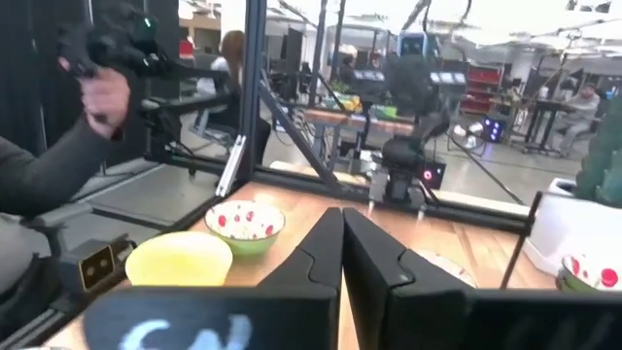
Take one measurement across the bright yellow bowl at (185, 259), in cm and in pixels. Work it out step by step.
Actual size ~ 12.6 cm
Edges: (127, 259), (232, 259)
Size in pixels = 232 - 127 = 105 px
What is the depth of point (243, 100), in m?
0.711
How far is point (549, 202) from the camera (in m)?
0.502
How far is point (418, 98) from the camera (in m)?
0.597
